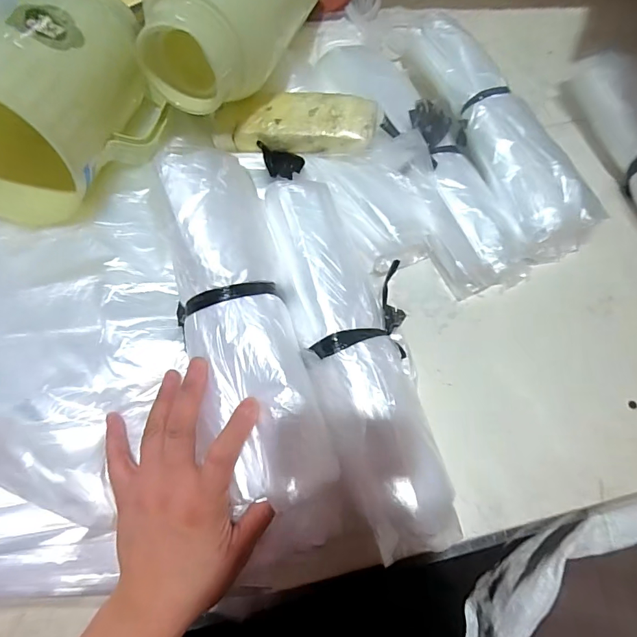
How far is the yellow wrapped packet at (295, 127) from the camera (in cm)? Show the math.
Opposite edges: (212, 121), (379, 121)
Physical size ≈ 17.7 cm
Size in the image = 379 − 212 = 167 px
Focal length ≈ 420 px
Depth = focal length × physical size ÷ size in the image = 420 × 17.7 ÷ 167 = 44.5 cm
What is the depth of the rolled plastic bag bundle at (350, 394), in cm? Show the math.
Opposite edges: (300, 178), (418, 552)
Physical size ≈ 34.3 cm
Size in the image = √((418 − 300)² + (552 − 178)²) = 392 px
Depth = focal length × physical size ÷ size in the image = 420 × 34.3 ÷ 392 = 36.7 cm
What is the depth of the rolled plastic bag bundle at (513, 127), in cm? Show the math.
Opposite edges: (427, 14), (576, 249)
Physical size ≈ 31.2 cm
Size in the image = √((576 − 427)² + (249 − 14)²) = 278 px
Depth = focal length × physical size ÷ size in the image = 420 × 31.2 ÷ 278 = 47.1 cm
